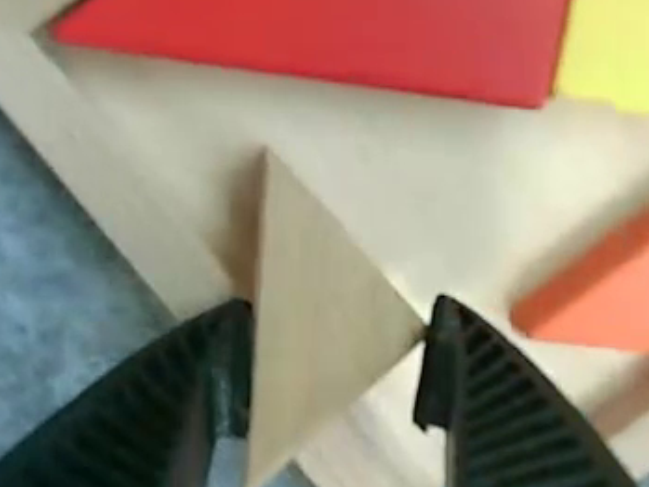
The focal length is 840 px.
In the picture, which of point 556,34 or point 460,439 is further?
point 556,34

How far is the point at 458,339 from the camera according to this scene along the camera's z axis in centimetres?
11.3

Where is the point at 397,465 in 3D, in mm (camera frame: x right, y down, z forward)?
(12, 37, 145)

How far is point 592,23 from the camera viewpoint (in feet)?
0.390

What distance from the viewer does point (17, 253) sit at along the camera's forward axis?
0.410 feet

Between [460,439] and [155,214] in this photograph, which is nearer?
[460,439]

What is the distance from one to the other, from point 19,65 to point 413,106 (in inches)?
2.24

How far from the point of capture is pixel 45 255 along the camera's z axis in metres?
0.126

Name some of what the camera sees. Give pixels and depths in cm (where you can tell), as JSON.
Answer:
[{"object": "tray", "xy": [66, 142], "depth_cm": 11.4}, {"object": "wooden triangle", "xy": [318, 318]}]

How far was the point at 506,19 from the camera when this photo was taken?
0.117 m

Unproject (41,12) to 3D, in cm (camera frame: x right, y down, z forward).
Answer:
(-3.7, -3.0, 10.8)

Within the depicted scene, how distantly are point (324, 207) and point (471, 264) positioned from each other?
2.8 cm

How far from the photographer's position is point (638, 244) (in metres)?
0.133

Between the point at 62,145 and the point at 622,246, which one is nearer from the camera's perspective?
the point at 62,145

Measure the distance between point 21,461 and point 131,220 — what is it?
39mm

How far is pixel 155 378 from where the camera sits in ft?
0.347

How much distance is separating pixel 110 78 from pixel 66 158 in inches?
0.51

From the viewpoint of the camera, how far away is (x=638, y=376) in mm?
146
